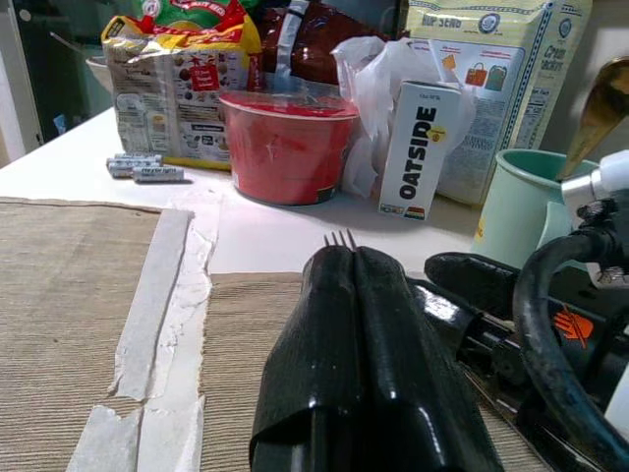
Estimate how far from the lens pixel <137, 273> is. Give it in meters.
Somewhere near 0.247 m.
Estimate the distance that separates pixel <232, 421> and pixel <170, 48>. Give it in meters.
Looks like 0.362 m.
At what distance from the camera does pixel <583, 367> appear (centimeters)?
I'd estimate 14.4 cm.
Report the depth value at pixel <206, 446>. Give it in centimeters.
I'd estimate 15.2 cm.
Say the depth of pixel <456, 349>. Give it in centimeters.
Depth: 18.7 cm.
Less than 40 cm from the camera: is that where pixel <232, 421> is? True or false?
true
